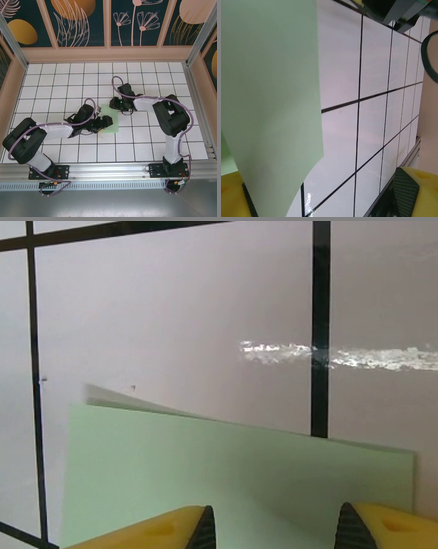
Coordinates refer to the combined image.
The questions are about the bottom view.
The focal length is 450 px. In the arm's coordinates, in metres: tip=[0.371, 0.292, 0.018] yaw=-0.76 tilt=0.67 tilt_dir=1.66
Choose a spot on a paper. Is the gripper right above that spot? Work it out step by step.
Paper: pixel (237, 459)
Where the gripper would land: (296, 516)
Gap right in the image ≈ -0.015 m
Gap up in the image ≈ 0.011 m
Image right, in the arm's axes = (cos(yaw), sin(yaw)) = (cos(-0.76), sin(-0.76)) = (0.725, -0.689)
Image up, in the arm's axes = (-sin(yaw), cos(yaw)) = (0.689, 0.725)
Move = gap right × image right + gap up × image up = -0.015 × (0.725, -0.689) + 0.011 × (0.689, 0.725) = (-0.003, 0.018) m
Goal = tip + move = (0.371, 0.292) + (-0.003, 0.018) = (0.368, 0.310) m
Length of the move = √((-0.003)² + 0.018²) = 0.018 m
Lined up (within 0.02 m)? 0.018 < 0.02, so yes
